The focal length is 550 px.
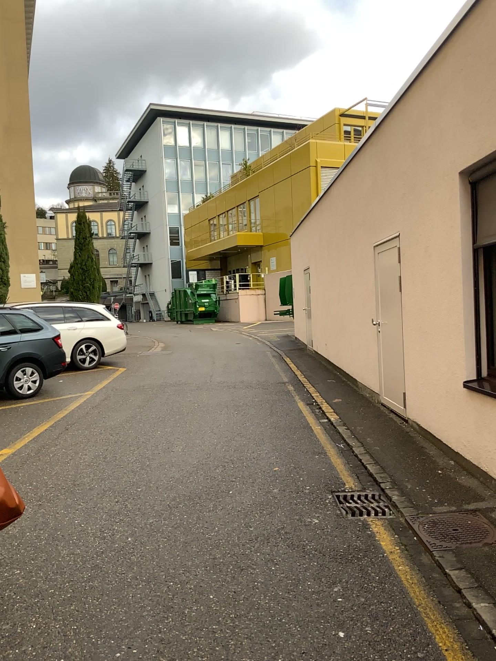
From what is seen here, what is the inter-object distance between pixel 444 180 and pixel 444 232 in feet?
1.43

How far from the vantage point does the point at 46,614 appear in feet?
9.00

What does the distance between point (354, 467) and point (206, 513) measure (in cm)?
153

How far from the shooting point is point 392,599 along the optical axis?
2.84 meters

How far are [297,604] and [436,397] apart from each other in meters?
2.73

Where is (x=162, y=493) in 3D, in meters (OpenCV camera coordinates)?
(-0.66, 1.34, 4.32)

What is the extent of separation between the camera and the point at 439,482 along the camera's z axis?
4.33 meters

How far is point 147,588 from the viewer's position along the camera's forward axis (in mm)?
2953

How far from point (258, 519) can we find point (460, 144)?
3.25 m

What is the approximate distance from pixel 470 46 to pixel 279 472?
12.0 ft

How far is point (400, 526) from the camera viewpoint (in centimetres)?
365

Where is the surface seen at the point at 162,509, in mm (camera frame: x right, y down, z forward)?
(-616, 1359, 4023)

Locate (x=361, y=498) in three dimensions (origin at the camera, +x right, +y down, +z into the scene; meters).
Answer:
(0.87, 1.33, 4.16)

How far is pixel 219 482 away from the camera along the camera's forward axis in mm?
4527

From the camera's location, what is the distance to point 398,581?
9.86 ft

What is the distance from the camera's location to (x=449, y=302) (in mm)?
4621

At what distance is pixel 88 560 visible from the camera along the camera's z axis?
129 inches
